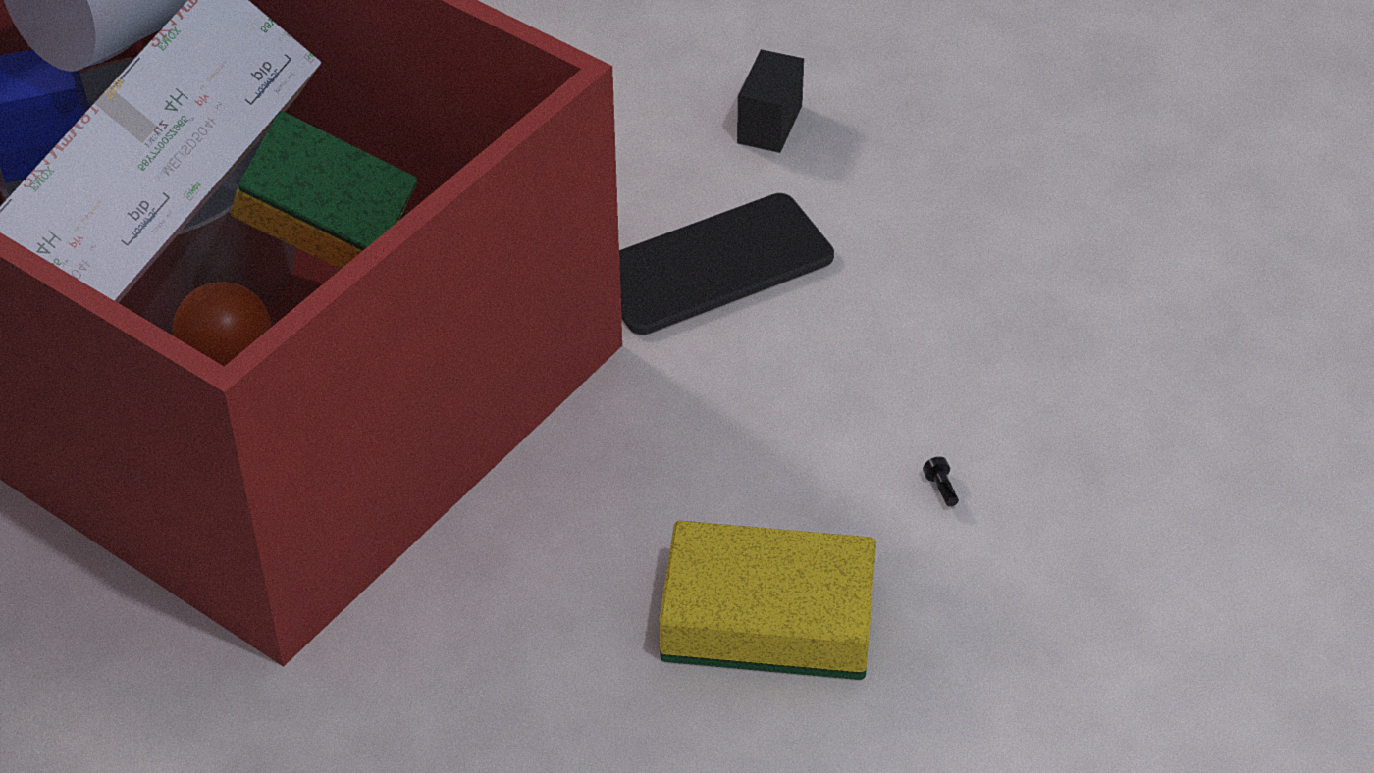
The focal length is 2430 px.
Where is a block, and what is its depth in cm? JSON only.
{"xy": [769, 100], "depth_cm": 156.9}
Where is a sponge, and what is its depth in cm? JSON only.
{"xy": [767, 599], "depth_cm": 130.0}
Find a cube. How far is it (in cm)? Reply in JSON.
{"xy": [34, 110], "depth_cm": 139.9}
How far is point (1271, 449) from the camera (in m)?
1.418
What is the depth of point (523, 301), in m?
1.353
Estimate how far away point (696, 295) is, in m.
1.495
